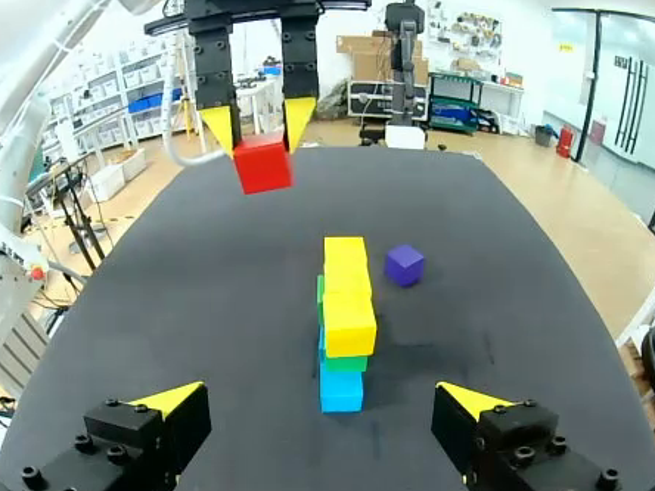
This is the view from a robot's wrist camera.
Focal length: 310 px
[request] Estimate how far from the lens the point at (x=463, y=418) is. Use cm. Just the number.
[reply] 7.2
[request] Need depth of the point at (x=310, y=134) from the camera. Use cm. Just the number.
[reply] 339.0
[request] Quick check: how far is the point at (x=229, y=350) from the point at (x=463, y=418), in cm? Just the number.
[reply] 23.6
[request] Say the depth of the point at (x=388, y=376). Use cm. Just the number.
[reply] 23.9
